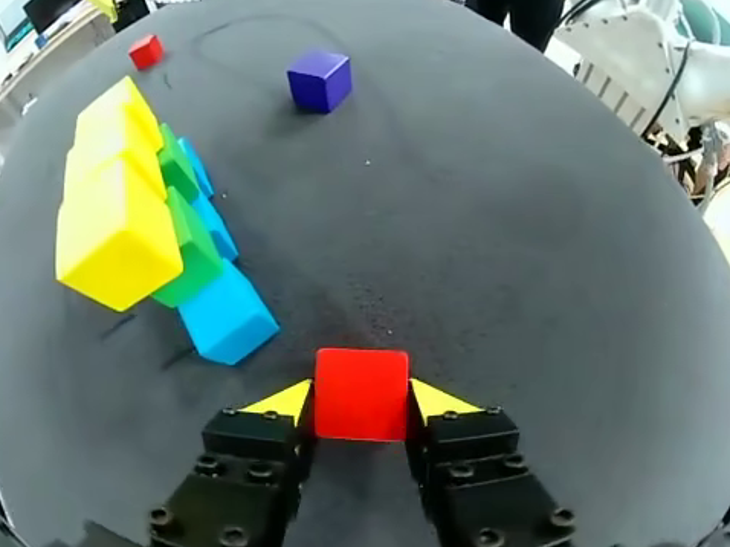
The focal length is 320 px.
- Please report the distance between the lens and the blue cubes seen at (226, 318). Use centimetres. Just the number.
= 11.6
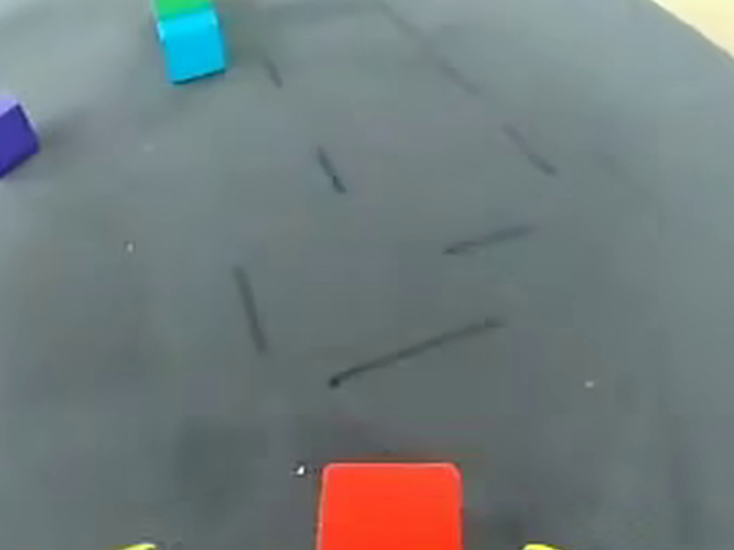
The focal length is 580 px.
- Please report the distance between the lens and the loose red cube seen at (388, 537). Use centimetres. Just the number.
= 10.8
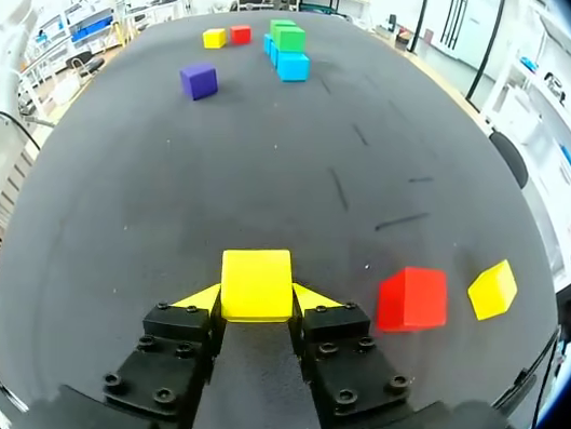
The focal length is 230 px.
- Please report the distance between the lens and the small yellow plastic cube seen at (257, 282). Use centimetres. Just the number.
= 9.1
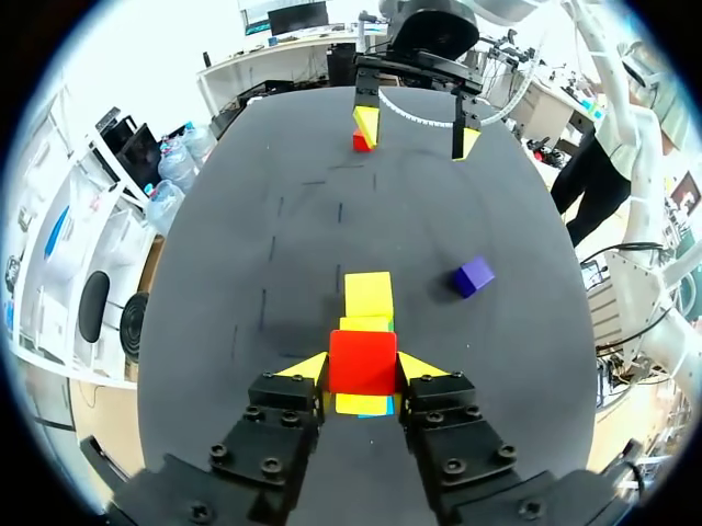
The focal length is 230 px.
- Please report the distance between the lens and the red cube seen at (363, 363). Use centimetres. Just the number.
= 9.8
